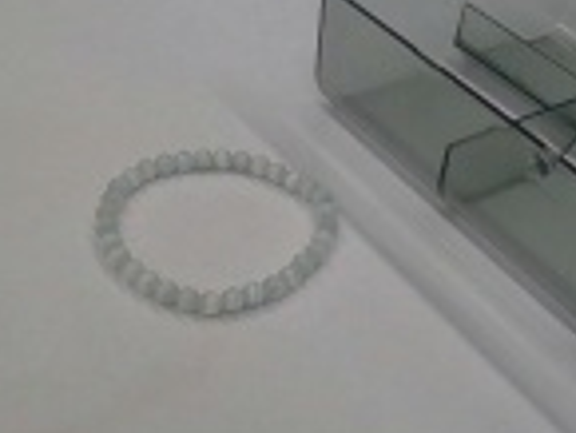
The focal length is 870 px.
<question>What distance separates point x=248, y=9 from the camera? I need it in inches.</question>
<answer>13.0 inches</answer>
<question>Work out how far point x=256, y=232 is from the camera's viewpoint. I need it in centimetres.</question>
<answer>23.7 centimetres</answer>
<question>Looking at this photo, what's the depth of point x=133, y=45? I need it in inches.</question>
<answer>11.9 inches</answer>
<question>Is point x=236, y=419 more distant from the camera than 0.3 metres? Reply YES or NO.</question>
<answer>NO</answer>
